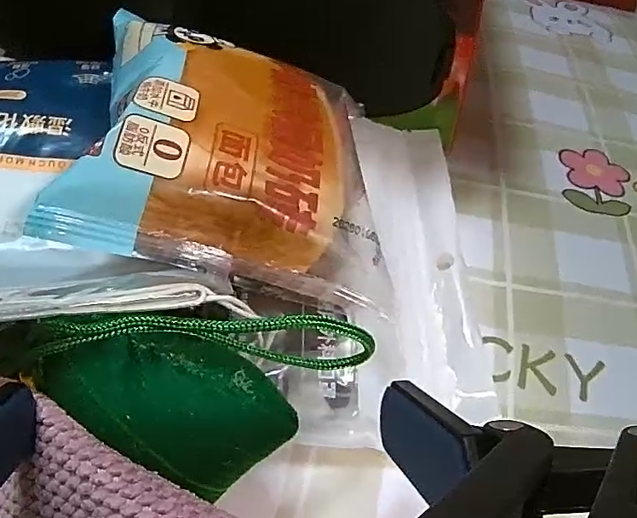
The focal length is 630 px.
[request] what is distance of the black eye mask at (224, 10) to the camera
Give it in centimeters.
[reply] 25.2 cm
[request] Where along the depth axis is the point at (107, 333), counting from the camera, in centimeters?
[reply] 16.7 cm
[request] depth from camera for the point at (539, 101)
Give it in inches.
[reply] 15.4 in
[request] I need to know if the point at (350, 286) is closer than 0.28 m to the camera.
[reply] yes
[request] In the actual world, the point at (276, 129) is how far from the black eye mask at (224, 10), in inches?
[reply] 3.2 in
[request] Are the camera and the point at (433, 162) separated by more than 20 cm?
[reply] yes
